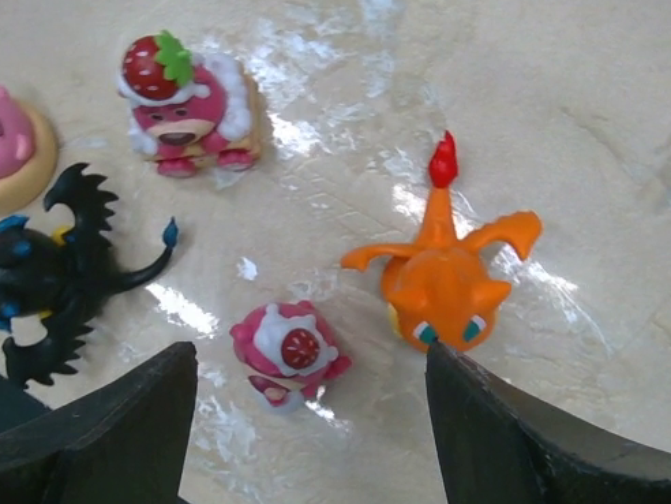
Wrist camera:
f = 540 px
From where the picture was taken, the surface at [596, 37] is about 0.236 m away.
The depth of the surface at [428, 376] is 0.145 m.
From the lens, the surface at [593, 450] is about 0.074 m away.
